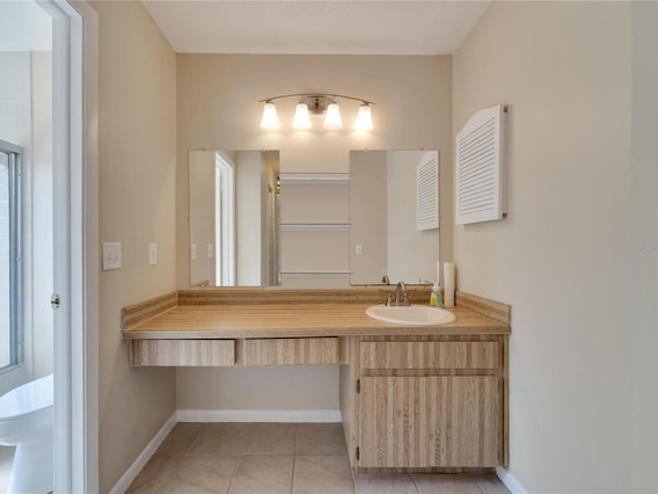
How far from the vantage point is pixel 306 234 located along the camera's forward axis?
231 cm

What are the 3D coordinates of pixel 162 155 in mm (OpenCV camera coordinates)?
(-1004, -548, 2009)

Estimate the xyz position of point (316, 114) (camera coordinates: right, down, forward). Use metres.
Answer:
(-0.09, -0.89, 2.28)

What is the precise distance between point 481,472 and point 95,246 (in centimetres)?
211

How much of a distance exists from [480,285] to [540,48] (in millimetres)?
1144

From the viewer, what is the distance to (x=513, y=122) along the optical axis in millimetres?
1619

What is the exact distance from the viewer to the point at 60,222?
4.17 ft

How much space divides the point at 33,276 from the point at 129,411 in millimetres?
771

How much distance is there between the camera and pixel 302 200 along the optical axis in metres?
2.31

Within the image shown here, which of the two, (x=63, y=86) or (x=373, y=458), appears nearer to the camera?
(x=63, y=86)

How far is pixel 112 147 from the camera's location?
1478 mm

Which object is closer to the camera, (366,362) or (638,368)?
(638,368)

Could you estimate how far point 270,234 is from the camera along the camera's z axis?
227 centimetres

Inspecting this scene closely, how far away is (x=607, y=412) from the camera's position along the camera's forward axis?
112 cm

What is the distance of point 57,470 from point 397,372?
1467 mm

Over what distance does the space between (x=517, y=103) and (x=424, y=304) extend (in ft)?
4.13

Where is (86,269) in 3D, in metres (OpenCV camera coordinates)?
(-0.96, 0.09, 1.30)

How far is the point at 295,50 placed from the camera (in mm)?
2203

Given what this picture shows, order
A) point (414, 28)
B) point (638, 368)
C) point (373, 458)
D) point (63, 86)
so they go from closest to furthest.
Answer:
point (638, 368)
point (63, 86)
point (373, 458)
point (414, 28)

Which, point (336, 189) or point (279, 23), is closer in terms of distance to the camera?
point (279, 23)

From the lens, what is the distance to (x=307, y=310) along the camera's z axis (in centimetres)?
208

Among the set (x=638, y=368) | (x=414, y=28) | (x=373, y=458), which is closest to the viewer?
(x=638, y=368)

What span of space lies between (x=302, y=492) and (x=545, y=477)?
1.06m
